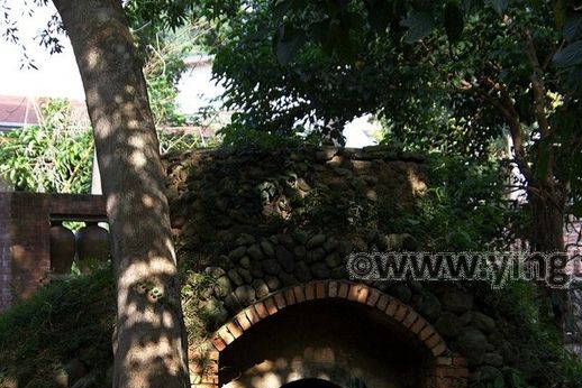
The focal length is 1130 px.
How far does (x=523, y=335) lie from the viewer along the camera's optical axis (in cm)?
1018

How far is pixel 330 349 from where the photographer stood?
9.89m

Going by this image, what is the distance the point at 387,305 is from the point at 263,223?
1.28m

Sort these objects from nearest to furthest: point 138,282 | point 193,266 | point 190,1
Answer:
point 138,282, point 193,266, point 190,1

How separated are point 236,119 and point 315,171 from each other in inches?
134

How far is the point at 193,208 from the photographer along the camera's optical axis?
9813 mm

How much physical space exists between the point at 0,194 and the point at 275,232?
9.42 ft

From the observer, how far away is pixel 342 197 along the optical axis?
1004 centimetres

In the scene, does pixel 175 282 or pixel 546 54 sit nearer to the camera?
pixel 175 282

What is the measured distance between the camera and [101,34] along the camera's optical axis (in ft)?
24.0

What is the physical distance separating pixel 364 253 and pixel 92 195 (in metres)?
2.85

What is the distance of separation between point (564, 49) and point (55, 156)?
14147mm

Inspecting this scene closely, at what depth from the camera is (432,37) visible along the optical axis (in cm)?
1217

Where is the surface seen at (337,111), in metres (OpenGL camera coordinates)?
(0.53, 0.94, -12.98)

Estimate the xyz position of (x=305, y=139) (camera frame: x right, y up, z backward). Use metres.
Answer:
(0.14, 0.56, -11.82)

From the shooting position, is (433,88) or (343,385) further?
(433,88)

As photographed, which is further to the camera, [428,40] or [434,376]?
[428,40]

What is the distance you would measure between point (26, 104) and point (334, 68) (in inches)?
337

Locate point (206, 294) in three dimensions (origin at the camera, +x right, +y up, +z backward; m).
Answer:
(-0.70, -0.83, -9.24)

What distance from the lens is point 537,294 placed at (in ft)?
39.4

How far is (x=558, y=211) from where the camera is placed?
12016 millimetres

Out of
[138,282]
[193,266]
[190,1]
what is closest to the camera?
[138,282]

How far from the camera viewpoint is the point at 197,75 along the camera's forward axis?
22.2 m
